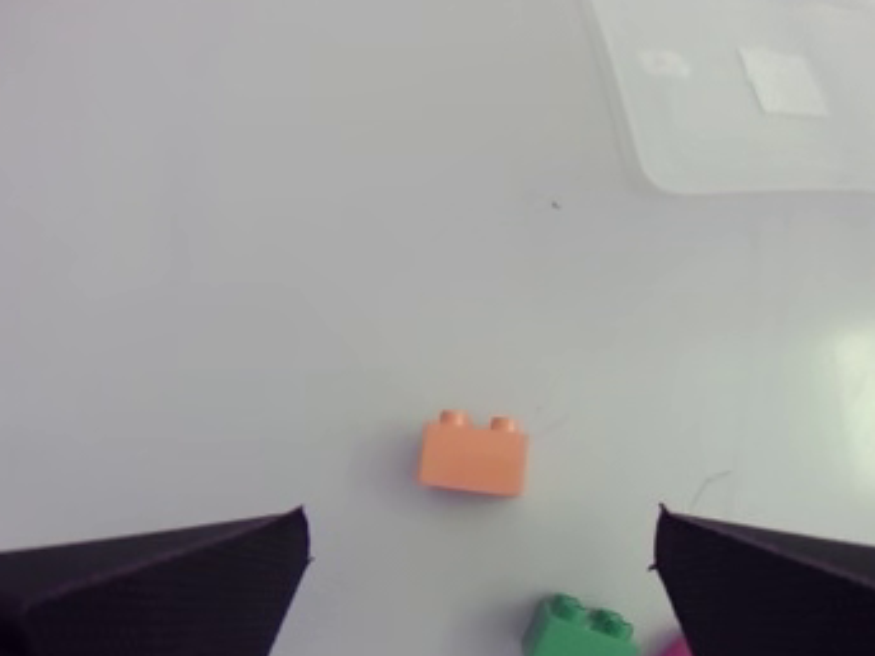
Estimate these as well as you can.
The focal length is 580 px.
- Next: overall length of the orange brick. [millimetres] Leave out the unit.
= 31
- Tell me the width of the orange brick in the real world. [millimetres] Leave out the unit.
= 20
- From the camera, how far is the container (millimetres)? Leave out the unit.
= 229
